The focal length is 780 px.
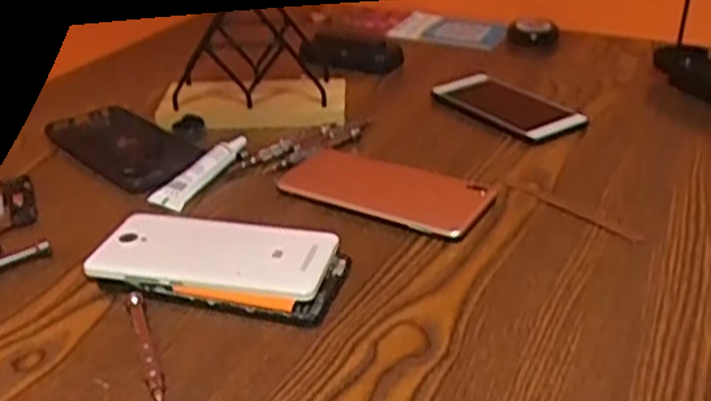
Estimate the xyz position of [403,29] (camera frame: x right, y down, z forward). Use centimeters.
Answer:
(5.8, -20.9, 95.9)

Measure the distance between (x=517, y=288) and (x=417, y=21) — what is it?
552 millimetres

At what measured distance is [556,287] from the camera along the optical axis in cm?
48.7

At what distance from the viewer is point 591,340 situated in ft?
1.457

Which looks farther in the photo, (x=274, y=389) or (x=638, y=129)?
(x=638, y=129)

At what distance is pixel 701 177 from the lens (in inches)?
23.32

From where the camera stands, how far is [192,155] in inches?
25.54

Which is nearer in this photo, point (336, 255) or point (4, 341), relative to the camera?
point (4, 341)

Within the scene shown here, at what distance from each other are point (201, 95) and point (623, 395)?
17.90 inches

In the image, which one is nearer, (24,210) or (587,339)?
(587,339)

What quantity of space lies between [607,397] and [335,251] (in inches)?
7.58

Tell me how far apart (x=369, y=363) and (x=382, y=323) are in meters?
0.035

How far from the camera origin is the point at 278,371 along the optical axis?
0.424 m

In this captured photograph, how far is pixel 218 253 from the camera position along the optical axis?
1.624 feet

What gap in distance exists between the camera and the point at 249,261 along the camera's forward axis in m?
0.487

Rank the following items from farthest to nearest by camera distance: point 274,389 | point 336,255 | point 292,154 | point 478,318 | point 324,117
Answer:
point 324,117
point 292,154
point 336,255
point 478,318
point 274,389

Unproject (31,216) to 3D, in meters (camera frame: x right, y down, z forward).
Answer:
(-0.232, 0.012, 0.556)

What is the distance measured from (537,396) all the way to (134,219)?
29.7 centimetres

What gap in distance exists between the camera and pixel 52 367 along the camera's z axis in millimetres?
429

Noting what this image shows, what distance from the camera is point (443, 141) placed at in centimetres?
72.6

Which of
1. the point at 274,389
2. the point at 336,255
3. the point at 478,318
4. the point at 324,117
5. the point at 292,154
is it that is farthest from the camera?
the point at 324,117

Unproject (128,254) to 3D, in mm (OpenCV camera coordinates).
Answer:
(-146, 35, 499)

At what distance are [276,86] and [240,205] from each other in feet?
0.559
